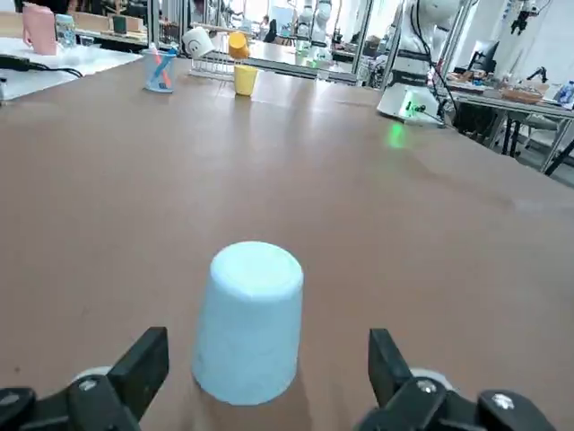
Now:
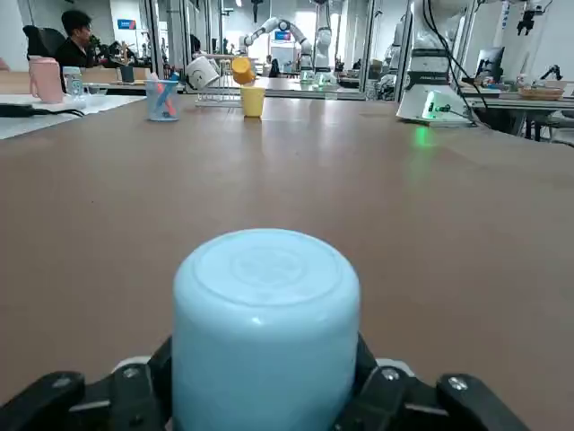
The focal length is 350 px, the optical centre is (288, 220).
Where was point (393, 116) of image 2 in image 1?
[374, 108]
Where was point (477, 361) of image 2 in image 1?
[366, 319]
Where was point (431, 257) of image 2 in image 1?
[362, 248]
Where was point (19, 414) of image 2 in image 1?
on the gripper
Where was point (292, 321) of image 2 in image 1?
[247, 283]
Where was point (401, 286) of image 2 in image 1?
[333, 268]
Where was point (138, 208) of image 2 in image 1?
[143, 186]
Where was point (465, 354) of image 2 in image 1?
[361, 314]
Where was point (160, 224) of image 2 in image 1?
[161, 201]
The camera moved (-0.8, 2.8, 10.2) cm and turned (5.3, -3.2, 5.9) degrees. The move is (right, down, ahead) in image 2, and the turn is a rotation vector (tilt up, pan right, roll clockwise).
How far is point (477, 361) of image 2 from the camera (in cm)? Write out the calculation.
Same point in image 1: (366, 319)
Lens distortion: small
Without the rotation = (366, 319) rotated by (-5.3, 3.2, -5.9) degrees = (402, 347)
Disparity in x = 402 - 477 = -75 px
Pixels from centre = 402 - 288 = 114 px
Depth = (focal length * move right - pixels from centre * move ahead) / disparity = (350 * (-0.8) - 114 * 10.2) / (-75) = (-280 - 1162.8) / (-75) = -1442.8 / (-75) = 19.2 cm
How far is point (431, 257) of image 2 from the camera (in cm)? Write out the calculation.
Same point in image 1: (362, 248)
Lens distortion: small
Without the rotation = (362, 248) rotated by (-5.3, 3.2, -5.9) degrees = (388, 272)
Disparity in x = 388 - 431 = -43 px
Pixels from centre = 388 - 288 = 100 px
Depth = (focal length * move right - pixels from centre * move ahead) / disparity = (350 * (-0.8) - 100 * 10.2) / (-43) = (-280 - 1020) / (-43) = -1300 / (-43) = 30.2 cm
